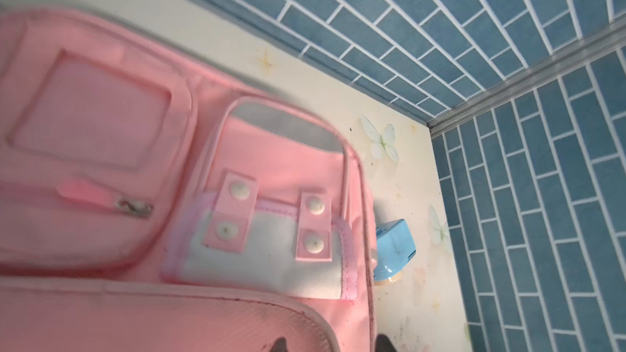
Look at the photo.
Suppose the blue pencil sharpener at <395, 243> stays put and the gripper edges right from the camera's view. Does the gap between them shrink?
yes
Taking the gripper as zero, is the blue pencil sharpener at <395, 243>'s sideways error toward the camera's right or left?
right
